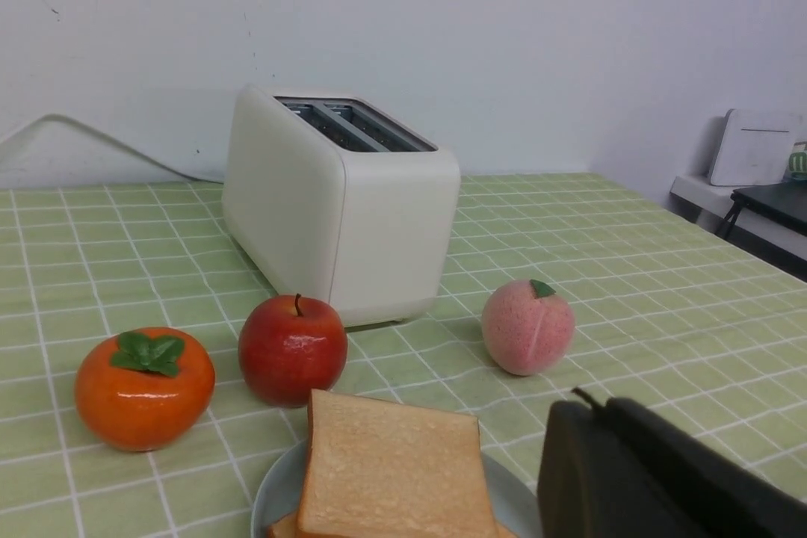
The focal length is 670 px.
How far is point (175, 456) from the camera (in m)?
0.424
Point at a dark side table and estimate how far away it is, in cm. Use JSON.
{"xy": [773, 205], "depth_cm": 118.7}
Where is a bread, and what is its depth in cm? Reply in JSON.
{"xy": [393, 463], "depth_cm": 40.4}
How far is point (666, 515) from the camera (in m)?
0.084
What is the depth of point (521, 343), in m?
0.540
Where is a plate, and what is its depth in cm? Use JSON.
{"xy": [511, 498], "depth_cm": 43.4}
